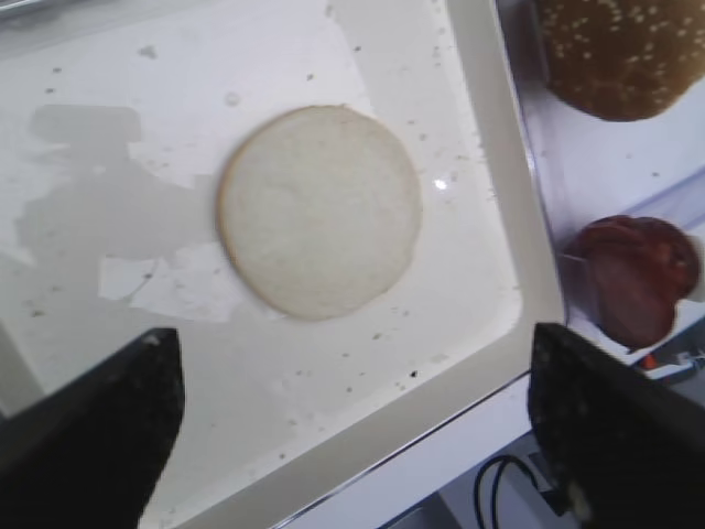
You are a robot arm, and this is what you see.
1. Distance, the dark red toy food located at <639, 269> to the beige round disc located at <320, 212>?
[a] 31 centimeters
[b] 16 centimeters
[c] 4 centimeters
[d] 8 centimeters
b
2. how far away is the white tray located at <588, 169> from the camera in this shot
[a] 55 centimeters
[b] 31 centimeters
b
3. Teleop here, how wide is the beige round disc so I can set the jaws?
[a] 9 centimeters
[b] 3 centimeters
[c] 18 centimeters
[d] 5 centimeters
a
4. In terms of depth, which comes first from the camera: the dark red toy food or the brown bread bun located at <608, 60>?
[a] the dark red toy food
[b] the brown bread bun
b
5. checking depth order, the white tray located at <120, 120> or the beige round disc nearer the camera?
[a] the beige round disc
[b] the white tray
b
